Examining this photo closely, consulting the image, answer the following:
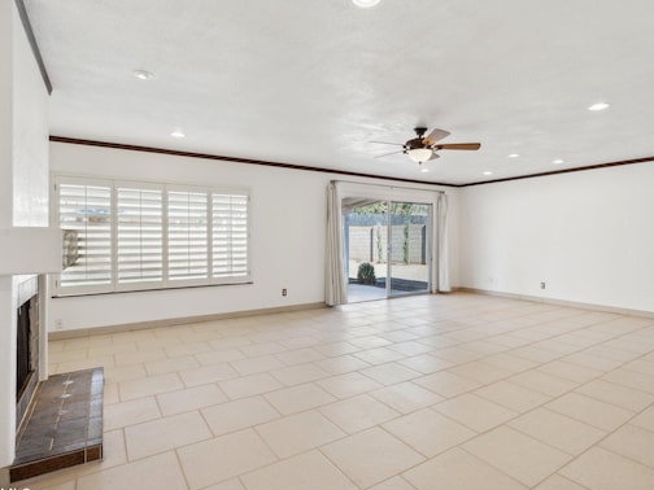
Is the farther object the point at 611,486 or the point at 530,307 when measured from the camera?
the point at 530,307

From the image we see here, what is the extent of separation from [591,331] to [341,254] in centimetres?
404

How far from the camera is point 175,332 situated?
5.35m

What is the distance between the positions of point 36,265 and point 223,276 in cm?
395

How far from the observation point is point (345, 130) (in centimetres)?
439

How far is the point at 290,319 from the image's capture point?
611cm

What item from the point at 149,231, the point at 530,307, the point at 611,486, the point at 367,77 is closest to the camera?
the point at 611,486

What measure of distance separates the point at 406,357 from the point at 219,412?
2084 mm

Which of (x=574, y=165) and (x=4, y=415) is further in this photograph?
(x=574, y=165)

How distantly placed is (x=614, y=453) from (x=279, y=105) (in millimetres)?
3729

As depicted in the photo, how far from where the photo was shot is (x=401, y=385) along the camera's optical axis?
3369mm

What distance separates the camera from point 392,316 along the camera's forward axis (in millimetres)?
6247

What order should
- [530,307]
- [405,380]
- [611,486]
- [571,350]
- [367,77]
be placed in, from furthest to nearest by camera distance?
[530,307]
[571,350]
[405,380]
[367,77]
[611,486]

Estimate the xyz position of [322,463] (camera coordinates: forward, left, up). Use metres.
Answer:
(2.26, 0.02, -1.29)

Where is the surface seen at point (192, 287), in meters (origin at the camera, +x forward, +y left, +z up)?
(5.86, 1.99, -0.63)

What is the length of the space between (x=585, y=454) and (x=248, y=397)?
244 centimetres

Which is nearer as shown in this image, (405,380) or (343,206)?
(405,380)

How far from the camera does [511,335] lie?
4988 mm

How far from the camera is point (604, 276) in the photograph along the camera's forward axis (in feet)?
20.5

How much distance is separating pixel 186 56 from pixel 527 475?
135 inches

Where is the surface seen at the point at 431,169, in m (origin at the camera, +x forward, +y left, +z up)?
(6.72, -1.89, 1.37)

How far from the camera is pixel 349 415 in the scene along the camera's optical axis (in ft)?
9.34

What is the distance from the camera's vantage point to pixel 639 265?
5.80 m
